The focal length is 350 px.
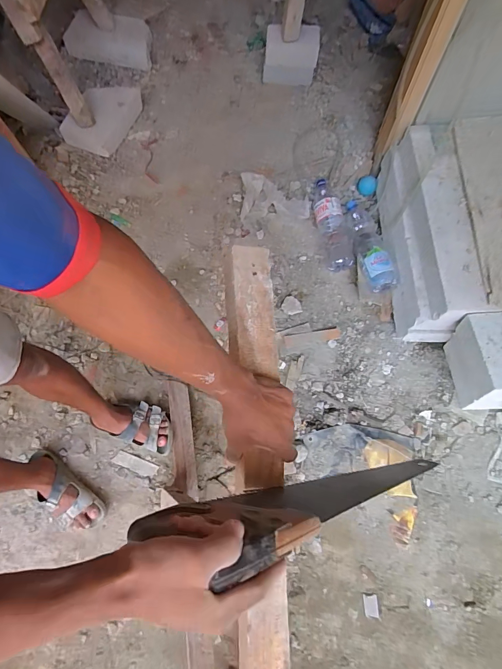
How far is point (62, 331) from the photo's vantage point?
3.685ft

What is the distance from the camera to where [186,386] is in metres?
1.03

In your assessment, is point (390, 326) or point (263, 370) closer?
point (263, 370)

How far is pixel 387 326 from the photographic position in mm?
1126

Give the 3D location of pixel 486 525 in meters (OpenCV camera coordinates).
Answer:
(0.599, 0.490, 0.920)

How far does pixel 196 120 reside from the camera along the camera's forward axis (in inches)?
57.13

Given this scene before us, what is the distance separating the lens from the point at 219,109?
1471 mm

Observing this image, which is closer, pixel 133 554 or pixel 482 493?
pixel 133 554

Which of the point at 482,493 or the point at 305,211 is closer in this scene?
the point at 482,493

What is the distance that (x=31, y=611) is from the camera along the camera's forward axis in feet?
0.72

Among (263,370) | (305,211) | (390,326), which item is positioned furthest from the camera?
(305,211)

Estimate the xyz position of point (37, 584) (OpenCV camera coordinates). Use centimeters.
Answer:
(-14.7, 17.2, 23.1)

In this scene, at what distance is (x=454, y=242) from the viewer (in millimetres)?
953

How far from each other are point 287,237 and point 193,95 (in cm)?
80.8

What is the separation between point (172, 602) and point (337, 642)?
88.4 centimetres

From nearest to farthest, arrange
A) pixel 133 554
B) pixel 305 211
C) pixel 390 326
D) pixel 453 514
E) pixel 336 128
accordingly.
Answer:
pixel 133 554, pixel 453 514, pixel 390 326, pixel 305 211, pixel 336 128

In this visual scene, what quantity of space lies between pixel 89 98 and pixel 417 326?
140.1 cm

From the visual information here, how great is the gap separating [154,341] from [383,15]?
183.1 cm

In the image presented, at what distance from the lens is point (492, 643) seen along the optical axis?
840 mm

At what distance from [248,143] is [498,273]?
1.00 metres

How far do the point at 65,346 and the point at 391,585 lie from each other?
3.714 ft

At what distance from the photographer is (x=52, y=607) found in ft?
0.73

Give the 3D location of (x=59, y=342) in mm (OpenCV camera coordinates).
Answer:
(-616, 26, 1105)
